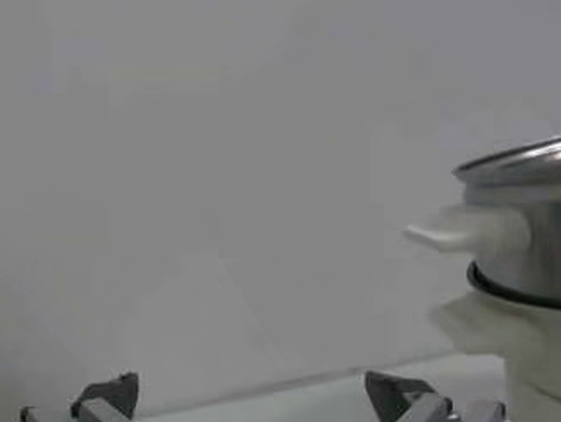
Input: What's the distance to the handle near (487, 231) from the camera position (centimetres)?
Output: 29.5cm
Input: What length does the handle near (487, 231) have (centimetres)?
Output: 6.9cm
